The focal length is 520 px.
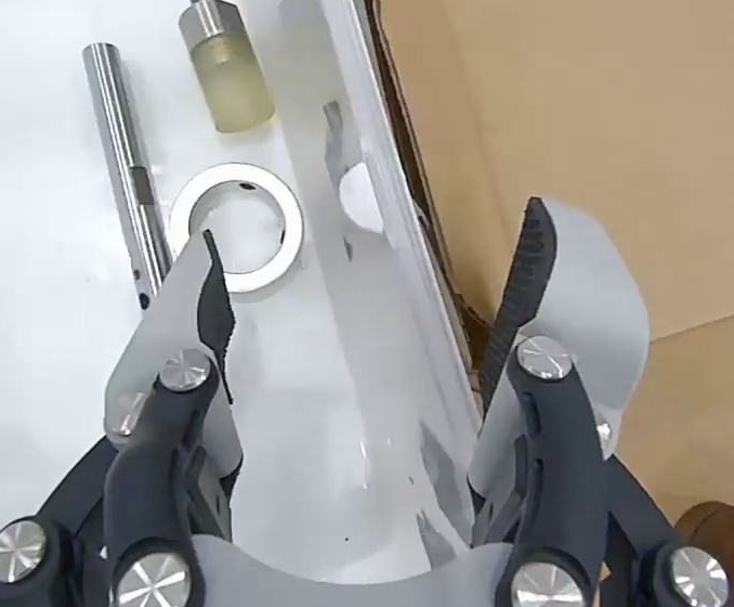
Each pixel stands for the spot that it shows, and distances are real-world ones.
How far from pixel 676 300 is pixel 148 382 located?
0.162m

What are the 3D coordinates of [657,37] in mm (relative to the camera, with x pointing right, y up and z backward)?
(109, 100, -181)

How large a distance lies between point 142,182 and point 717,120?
220mm

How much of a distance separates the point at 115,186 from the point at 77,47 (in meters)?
0.059

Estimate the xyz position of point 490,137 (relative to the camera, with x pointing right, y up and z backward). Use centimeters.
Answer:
(3.9, 5.3, -16.2)

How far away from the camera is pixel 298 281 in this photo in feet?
0.679

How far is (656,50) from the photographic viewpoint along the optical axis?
0.180 m

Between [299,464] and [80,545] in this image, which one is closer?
[80,545]

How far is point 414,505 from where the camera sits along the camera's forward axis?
21.0cm

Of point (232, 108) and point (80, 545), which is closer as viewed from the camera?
point (80, 545)

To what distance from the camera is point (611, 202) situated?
6.69 inches

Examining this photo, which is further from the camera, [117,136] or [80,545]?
[117,136]

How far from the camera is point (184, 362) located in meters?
0.092

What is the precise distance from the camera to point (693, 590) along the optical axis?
68 millimetres

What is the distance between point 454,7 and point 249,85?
81 mm

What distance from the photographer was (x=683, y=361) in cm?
24.1

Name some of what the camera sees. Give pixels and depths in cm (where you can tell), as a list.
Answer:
- steel rod (117, 143): 19.6 cm
- flat silver metal ring (236, 229)

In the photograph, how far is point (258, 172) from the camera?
20.0cm
